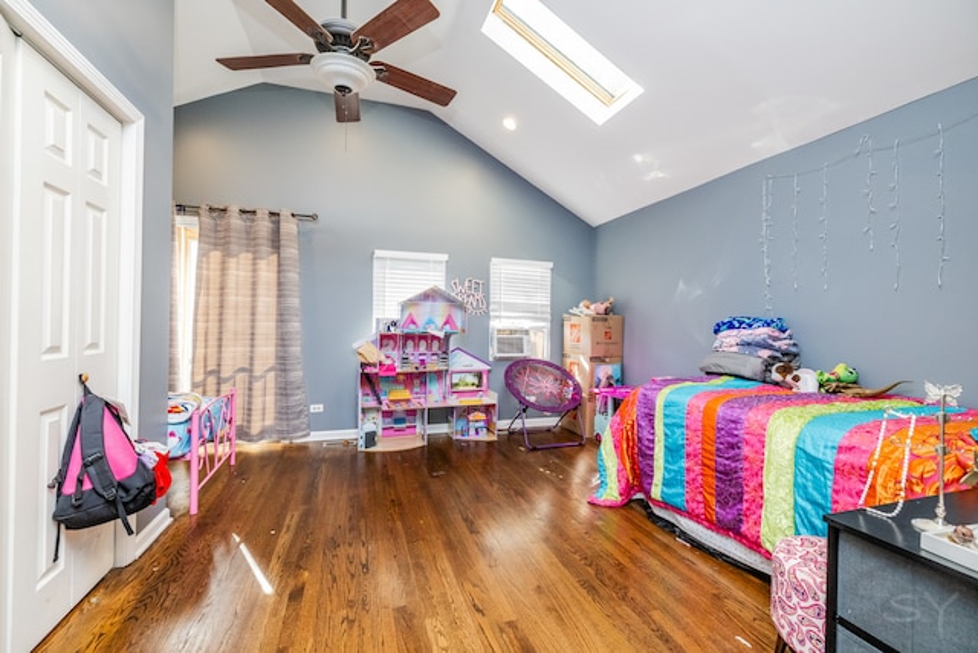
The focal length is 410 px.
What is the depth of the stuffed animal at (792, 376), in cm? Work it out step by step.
Endpoints: (771, 371), (819, 385)
Physical size: about 31.8 cm
Size in the image = sqrt((819 - 771)^2 + (385 - 371)^2) = 50 px
Depth = focal length * physical size / size in the image = 410 * 31.8 / 50 = 260.8 cm
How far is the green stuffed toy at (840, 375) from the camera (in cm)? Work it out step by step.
Endpoints: (817, 376), (857, 372)
Physical size: about 24.5 cm
Size in the image = sqrt((857 - 817)^2 + (376 - 372)^2) = 40 px
Depth = focal length * physical size / size in the image = 410 * 24.5 / 40 = 251.1 cm
